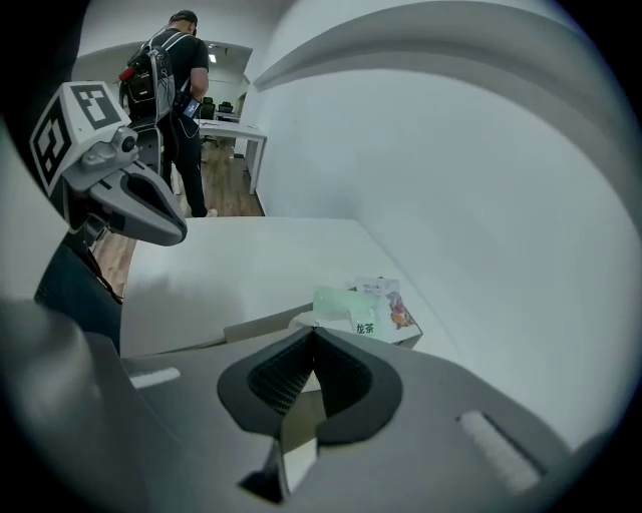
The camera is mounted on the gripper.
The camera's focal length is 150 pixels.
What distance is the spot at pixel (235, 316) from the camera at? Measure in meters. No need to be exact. about 0.19 m
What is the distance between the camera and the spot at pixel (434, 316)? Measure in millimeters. about 337 mm
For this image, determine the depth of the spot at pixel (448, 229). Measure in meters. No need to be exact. about 0.31 m
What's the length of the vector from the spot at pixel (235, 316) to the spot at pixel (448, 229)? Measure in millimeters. about 480 mm
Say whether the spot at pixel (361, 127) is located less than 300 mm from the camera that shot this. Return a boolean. false
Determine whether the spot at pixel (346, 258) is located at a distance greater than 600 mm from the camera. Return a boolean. false
